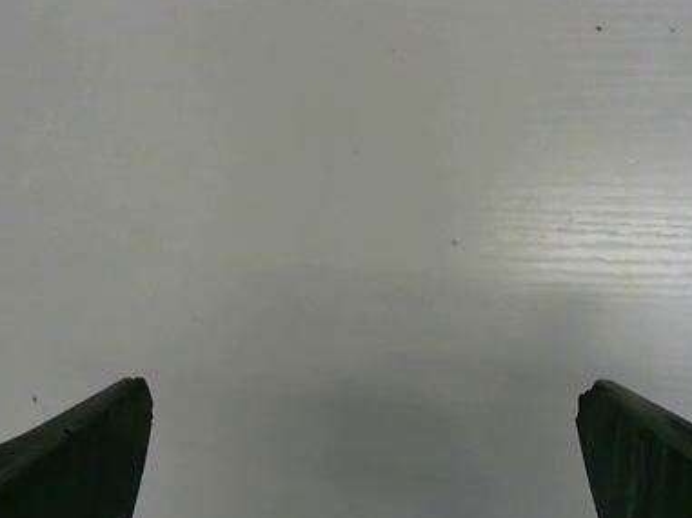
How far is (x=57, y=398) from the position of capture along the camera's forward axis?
0.328 meters

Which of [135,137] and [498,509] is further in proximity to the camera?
[135,137]

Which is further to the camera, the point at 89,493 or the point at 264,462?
the point at 264,462

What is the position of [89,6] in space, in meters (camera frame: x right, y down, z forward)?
(-0.115, -0.113, 0.329)

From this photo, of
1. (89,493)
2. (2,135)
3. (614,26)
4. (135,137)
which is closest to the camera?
(89,493)

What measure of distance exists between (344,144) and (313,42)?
0.044m

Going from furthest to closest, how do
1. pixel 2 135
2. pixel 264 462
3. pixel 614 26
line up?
pixel 2 135 > pixel 264 462 > pixel 614 26

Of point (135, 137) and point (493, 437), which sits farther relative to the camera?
point (135, 137)

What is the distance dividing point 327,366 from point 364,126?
0.097 m

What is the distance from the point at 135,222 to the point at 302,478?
13.2 centimetres

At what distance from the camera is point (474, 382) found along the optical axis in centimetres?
27.3

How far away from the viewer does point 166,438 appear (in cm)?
31.2

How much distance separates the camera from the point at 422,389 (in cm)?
27.9

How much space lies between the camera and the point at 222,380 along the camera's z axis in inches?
11.98

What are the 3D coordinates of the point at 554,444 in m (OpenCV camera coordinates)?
(0.079, 0.070, 0.263)

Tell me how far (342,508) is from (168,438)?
0.083m

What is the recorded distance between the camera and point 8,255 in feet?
1.112

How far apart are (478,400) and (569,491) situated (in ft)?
0.156

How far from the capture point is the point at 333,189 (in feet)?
0.953

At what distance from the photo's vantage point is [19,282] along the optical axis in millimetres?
337

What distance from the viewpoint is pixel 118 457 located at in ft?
0.427

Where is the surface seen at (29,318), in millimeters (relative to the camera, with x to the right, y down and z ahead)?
(-146, 28, 334)

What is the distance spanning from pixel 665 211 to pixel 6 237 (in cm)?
28.7
